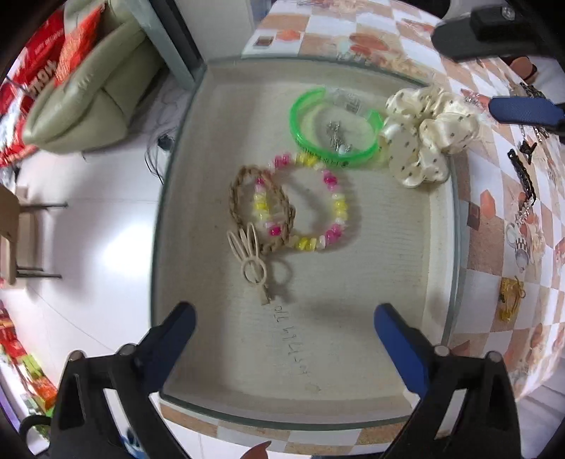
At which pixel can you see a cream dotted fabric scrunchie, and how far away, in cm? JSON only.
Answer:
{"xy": [429, 141], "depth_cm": 12.2}

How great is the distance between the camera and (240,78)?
163 mm

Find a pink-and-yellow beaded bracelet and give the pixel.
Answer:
(318, 201)

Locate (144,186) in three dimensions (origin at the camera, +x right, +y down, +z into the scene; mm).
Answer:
(-600, -232, 770)

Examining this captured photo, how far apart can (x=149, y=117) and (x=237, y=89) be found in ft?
3.286

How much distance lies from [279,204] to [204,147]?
0.278 ft

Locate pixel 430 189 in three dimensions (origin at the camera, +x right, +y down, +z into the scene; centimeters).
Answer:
(12.5, -4.4, 15.4)

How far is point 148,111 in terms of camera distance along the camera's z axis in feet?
2.622

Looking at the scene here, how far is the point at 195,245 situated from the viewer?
158 millimetres

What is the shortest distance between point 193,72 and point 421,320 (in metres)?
1.129

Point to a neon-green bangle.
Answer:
(332, 127)

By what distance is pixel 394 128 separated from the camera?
116 mm

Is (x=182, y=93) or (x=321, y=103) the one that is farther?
(x=182, y=93)

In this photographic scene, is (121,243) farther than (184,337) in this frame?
Yes

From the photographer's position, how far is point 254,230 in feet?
0.488

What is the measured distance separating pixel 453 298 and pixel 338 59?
0.703 ft

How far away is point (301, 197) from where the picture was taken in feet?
0.511

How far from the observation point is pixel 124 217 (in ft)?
2.523

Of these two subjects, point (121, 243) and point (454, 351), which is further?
point (121, 243)

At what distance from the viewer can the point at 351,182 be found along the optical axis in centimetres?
15.6

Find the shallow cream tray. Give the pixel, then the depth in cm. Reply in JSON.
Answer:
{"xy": [184, 247], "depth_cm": 15.7}
